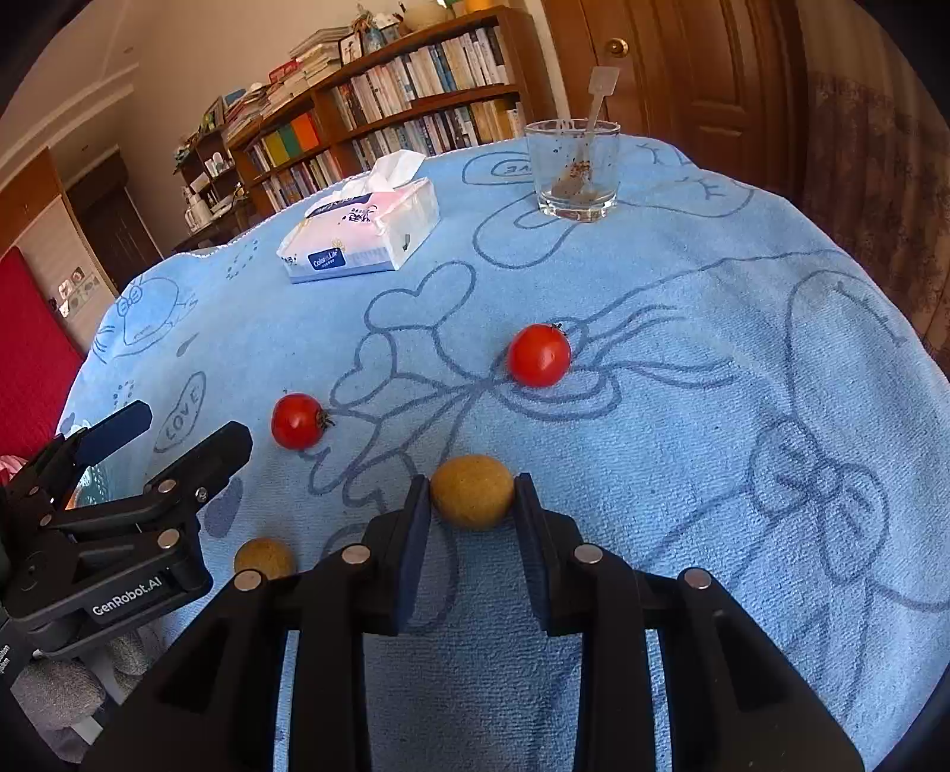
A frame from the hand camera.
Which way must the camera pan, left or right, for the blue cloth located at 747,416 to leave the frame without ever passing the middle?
Left
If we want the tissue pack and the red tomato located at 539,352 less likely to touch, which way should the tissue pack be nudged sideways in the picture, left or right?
Left
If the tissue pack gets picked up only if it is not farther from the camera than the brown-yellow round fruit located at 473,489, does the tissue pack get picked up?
No
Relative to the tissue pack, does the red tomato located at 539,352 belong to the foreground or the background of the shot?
The foreground
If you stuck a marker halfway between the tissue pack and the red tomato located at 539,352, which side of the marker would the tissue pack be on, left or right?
Left
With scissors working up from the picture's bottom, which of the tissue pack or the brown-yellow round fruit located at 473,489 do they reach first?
The brown-yellow round fruit
